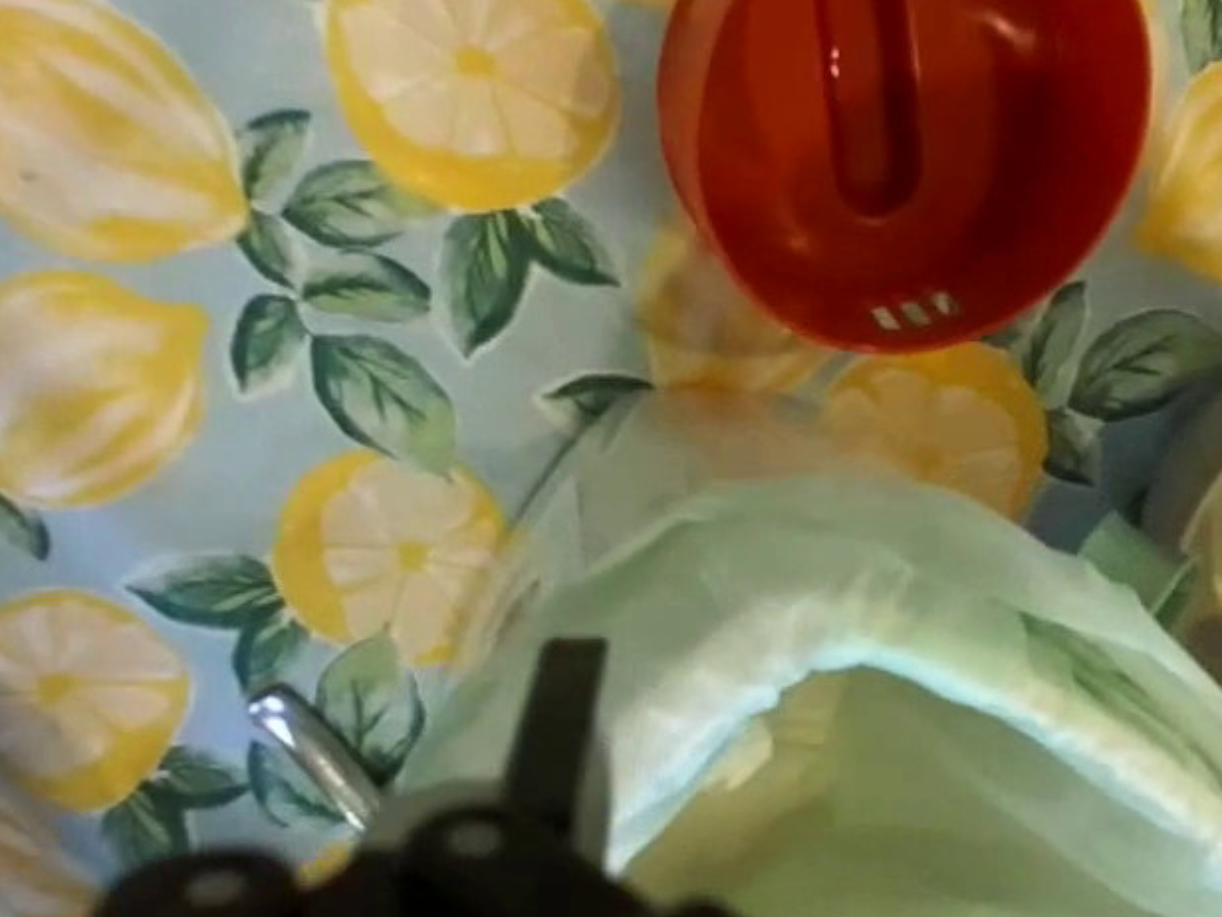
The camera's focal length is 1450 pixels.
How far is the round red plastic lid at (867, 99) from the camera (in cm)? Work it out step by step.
True size: about 12.9 cm
Opposite edges: (661, 57), (1139, 155)
Apparent size = sqrt((1139 - 661)^2 + (155 - 57)^2) = 488 px
Depth = focal length * true size / apparent size = 1450 * 12.9 / 488 = 38.3 cm
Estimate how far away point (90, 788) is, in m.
0.484
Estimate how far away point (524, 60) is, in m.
0.406
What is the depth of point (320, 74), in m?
0.399
